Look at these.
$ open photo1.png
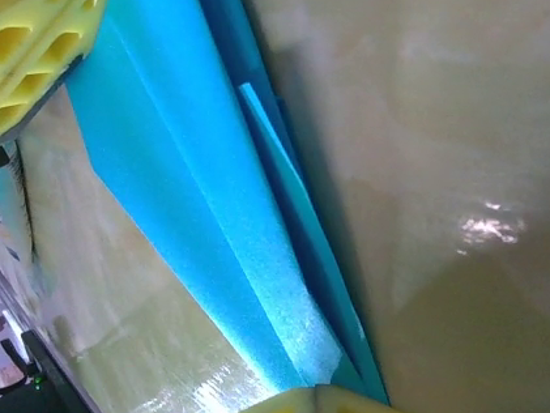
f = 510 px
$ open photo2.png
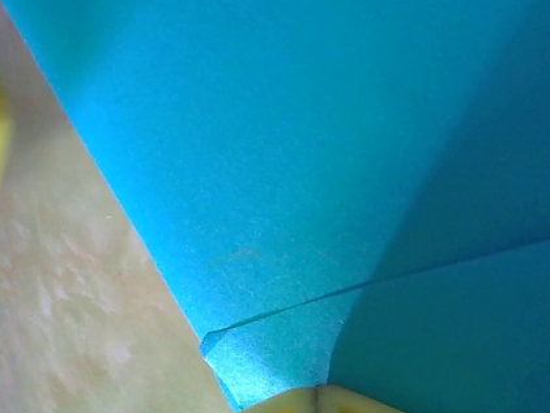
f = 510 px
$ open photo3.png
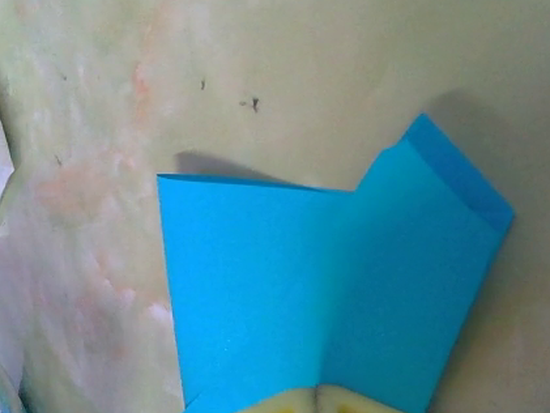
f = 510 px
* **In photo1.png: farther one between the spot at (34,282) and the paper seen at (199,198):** spot at (34,282)
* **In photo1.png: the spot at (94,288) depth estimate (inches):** 8.5
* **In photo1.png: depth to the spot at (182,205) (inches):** 4.4
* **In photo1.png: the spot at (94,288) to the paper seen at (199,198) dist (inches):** 5.2
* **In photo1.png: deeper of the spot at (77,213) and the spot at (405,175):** spot at (77,213)
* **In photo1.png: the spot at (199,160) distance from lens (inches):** 3.7
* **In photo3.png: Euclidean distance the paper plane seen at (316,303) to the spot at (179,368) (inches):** 2.2
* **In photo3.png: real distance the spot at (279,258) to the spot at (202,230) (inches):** 0.9
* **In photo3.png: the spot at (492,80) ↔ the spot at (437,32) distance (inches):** 0.4
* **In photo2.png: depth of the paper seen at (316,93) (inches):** 2.9
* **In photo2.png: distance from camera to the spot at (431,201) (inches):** 2.6
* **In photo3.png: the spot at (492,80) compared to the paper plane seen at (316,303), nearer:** spot at (492,80)
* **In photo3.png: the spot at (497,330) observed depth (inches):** 2.6
